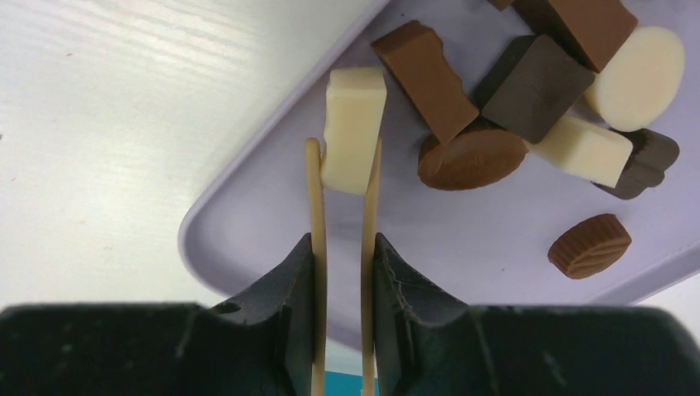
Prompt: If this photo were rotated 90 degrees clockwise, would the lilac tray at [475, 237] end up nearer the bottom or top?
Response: bottom

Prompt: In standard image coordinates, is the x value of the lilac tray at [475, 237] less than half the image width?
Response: no

